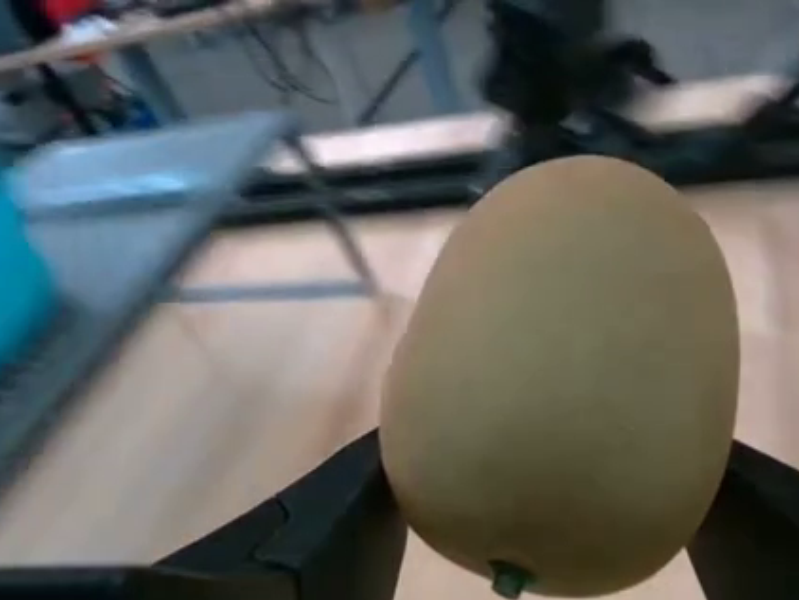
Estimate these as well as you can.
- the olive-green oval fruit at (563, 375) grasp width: 4.7 cm.
